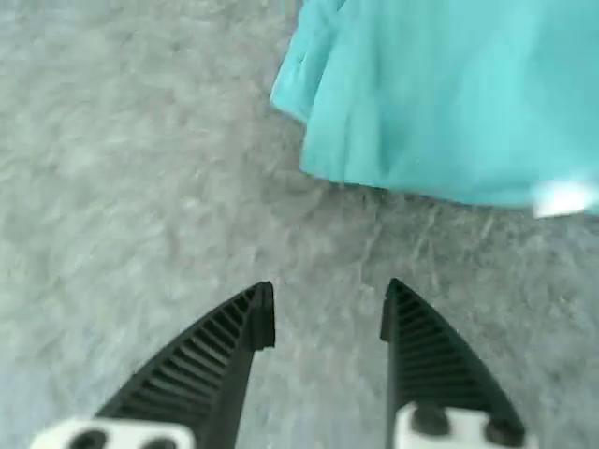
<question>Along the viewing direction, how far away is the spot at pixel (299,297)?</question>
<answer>19.3 cm</answer>
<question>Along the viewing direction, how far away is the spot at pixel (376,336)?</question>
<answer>18.9 cm</answer>
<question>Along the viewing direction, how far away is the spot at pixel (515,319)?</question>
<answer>18.4 cm</answer>
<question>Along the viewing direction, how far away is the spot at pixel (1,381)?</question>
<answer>20.6 cm</answer>
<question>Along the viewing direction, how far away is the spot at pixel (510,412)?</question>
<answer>7.8 cm</answer>
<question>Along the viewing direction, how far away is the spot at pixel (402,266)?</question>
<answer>18.9 cm</answer>
